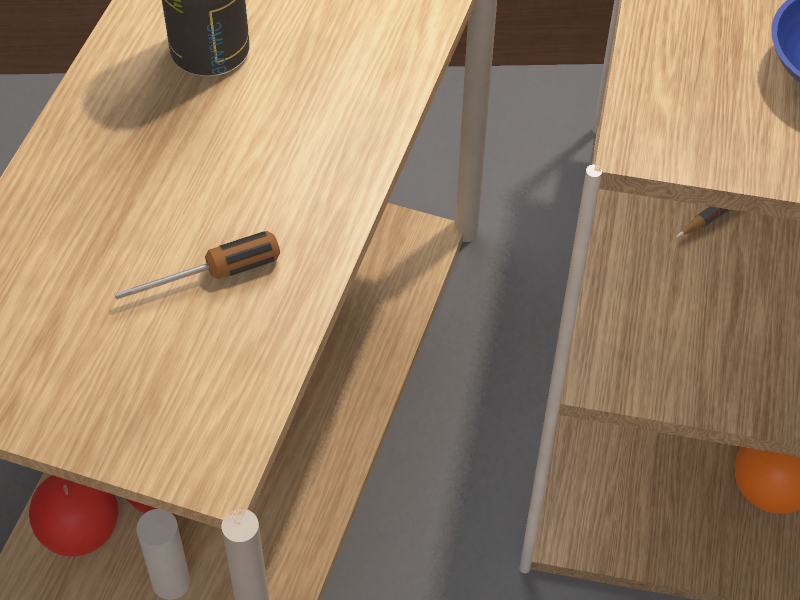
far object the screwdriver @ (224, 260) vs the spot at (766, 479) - the spot at (766, 479)
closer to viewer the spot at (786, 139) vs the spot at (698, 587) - the spot at (786, 139)
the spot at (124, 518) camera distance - 1166 mm
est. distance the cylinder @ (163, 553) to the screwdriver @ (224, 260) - 251 mm
